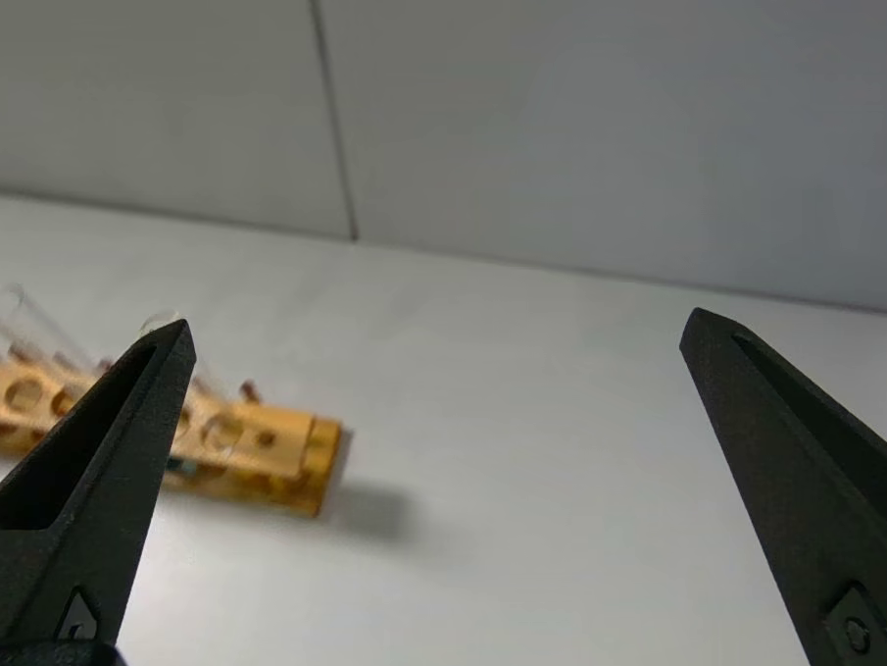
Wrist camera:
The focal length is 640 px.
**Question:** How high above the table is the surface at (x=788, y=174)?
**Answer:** 117 mm

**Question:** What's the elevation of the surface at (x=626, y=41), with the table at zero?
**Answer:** 190 mm

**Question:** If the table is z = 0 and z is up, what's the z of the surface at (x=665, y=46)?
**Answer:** 190 mm

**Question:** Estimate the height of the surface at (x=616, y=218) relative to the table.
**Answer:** 65 mm

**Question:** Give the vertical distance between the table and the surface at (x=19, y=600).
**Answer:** 323 mm

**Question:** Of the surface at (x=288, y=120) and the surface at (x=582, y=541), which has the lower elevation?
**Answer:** the surface at (x=582, y=541)

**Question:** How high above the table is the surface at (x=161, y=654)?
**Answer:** 0 mm

